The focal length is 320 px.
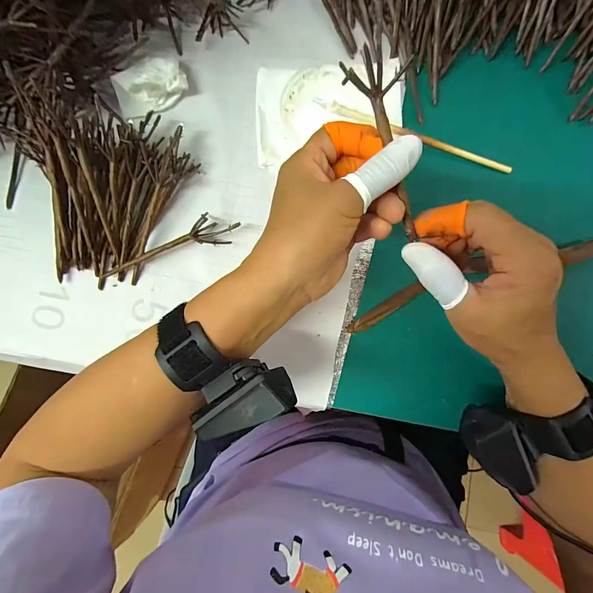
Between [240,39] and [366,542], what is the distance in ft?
1.47

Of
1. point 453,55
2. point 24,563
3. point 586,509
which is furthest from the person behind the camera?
point 453,55

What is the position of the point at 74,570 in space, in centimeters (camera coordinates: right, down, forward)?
(-11.2, 13.8, 16.2)

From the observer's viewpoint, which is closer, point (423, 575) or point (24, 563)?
point (24, 563)

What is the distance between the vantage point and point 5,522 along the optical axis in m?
0.17

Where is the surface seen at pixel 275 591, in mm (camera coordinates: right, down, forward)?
(-12, 159, 173)

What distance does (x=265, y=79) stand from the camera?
1.040ft

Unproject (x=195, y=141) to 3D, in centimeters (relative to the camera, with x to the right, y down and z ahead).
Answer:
(-10.2, -15.5, 32.2)

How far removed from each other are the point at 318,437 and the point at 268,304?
9.88 inches

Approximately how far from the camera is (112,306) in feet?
1.02

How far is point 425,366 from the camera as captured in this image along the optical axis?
0.29 metres

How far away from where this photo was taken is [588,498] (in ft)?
0.78

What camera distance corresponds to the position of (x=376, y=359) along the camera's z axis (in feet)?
0.96

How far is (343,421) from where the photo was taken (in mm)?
391

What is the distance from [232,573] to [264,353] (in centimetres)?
15.7

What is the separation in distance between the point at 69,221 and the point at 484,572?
423 mm

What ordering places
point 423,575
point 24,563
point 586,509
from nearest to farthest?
point 24,563
point 423,575
point 586,509

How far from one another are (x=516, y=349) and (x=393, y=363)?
0.11 meters

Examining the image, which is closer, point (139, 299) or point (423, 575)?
point (423, 575)

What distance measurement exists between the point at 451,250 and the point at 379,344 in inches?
4.21

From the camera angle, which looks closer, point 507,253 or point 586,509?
point 507,253

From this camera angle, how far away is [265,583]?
17.4 cm

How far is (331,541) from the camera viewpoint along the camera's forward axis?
205 millimetres
